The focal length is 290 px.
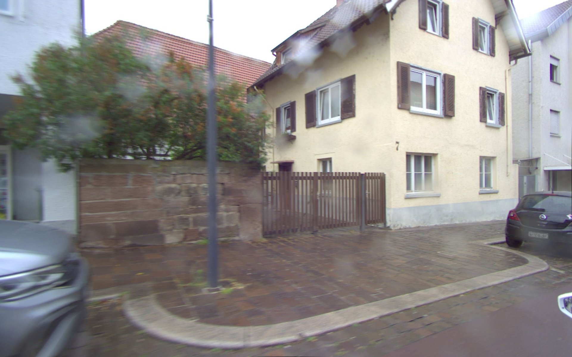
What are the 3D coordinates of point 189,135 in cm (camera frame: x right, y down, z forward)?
(-204, -89, 605)

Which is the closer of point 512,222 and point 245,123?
point 245,123

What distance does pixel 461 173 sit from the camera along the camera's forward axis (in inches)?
461

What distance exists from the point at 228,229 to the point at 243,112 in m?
2.58

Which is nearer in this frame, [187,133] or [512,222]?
[187,133]

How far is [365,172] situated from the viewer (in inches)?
410

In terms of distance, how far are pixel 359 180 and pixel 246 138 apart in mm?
4069

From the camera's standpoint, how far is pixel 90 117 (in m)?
5.65

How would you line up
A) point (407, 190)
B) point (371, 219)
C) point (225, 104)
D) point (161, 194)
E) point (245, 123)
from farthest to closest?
point (407, 190) > point (371, 219) > point (245, 123) > point (225, 104) > point (161, 194)

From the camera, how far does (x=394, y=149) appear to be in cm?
975

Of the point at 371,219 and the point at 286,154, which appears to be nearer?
the point at 371,219

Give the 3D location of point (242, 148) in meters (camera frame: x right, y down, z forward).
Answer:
(-1.11, -0.73, 7.07)

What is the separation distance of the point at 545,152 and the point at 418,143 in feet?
34.8

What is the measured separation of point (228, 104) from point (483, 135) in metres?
11.4

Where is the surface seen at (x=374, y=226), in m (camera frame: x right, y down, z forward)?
(2.88, 1.48, 9.86)

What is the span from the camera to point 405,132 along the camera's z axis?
393 inches

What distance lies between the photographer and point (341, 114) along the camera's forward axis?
11.3 m

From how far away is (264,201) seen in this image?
7463mm

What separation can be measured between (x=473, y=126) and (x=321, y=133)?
6.21 metres

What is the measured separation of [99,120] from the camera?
5.53m

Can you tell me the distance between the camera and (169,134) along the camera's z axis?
23.9 feet

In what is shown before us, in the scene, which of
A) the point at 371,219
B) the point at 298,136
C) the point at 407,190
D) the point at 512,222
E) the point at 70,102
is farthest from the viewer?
the point at 298,136

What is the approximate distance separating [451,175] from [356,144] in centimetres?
405
